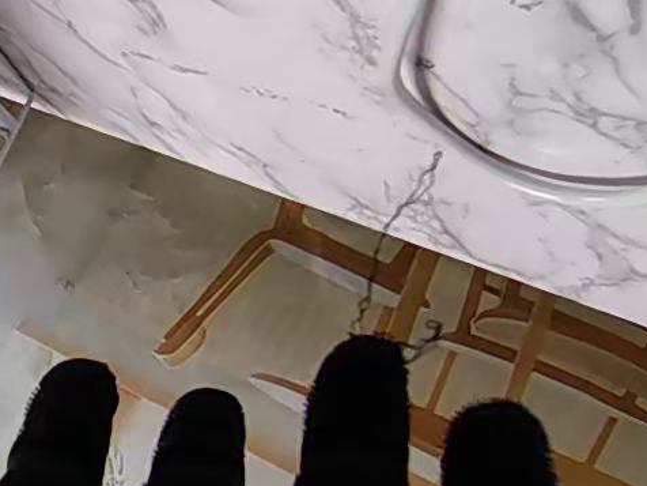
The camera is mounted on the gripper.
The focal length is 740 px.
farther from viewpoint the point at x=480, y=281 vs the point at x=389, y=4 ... The point at x=480, y=281
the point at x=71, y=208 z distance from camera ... 723mm
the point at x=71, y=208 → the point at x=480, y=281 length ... 387mm
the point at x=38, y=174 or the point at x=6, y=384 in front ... The point at x=6, y=384
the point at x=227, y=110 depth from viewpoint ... 375mm
